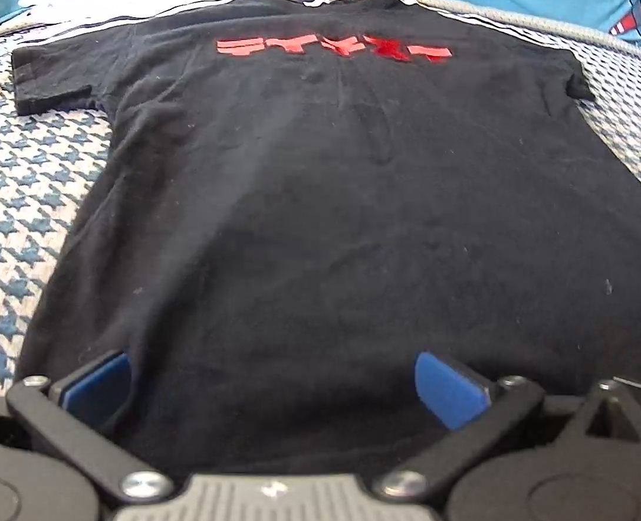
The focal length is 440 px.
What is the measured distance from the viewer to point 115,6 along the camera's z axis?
41.5 cm

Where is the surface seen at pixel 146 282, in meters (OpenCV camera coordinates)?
(-0.078, 0.010, 0.187)

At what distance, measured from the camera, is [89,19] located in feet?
1.306

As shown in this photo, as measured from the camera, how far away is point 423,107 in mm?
314

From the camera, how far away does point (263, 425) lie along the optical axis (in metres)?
0.156

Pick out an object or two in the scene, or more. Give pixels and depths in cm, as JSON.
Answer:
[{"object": "black T-shirt", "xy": [322, 197], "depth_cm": 23.3}]

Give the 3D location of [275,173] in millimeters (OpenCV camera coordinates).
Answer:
(-24, -48, 240)

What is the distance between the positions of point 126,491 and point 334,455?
0.108 metres

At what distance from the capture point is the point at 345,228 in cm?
22.2

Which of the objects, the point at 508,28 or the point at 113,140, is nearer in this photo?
the point at 113,140

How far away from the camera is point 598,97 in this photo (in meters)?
0.409

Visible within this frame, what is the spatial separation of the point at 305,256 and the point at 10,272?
153 millimetres

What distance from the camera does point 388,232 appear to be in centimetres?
22.4

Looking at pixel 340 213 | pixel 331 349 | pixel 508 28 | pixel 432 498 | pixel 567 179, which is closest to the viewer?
pixel 432 498

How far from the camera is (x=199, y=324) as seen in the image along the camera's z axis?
178 millimetres

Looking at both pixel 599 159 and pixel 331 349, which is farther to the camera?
pixel 599 159

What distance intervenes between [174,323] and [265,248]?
0.185 feet

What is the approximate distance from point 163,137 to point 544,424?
0.252m
